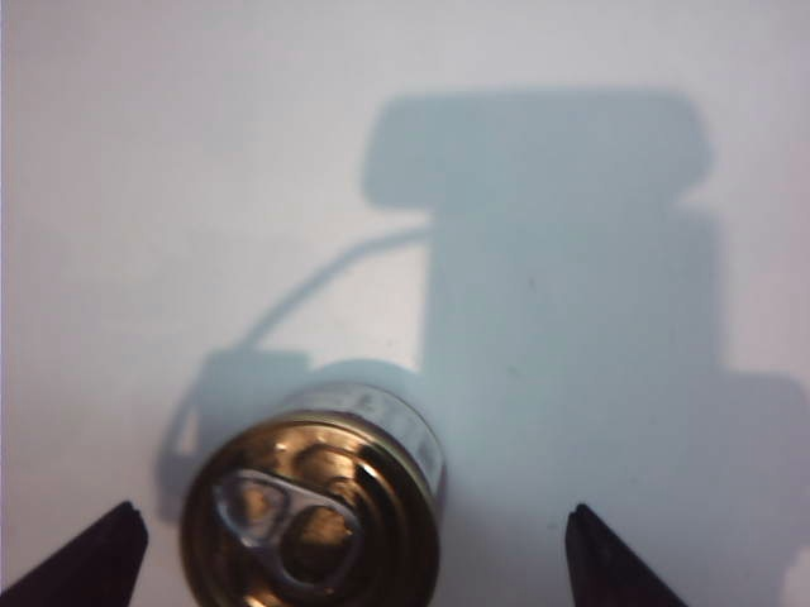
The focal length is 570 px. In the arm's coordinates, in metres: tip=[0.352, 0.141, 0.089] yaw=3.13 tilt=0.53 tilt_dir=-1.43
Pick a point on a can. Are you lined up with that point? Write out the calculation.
Can: at (313, 508)
Going straight down, the gripper lands at: (377, 484)
Error right in the image: about -0.013 m
Error up in the image: about -0.006 m
Image right, in the arm's axes = (cos(yaw), sin(yaw)) = (cos(3.13), sin(3.13)) = (-1.000, 0.012)
Image up, in the arm's axes = (-sin(yaw), cos(yaw)) = (-0.012, -1.000)
Move = error right * image right + error up * image up = -0.013 * (-1.000, 0.012) + (-0.006) * (-0.012, -1.000) = (0.013, 0.006) m
New position = tip + move = (0.352, 0.141) + (0.013, 0.006) = (0.365, 0.147) m
Length of the move = sqrt(0.013^2 + 0.006^2) = 0.014 m
Lined up (within 0.02 m)? 0.014 < 0.02, so yes
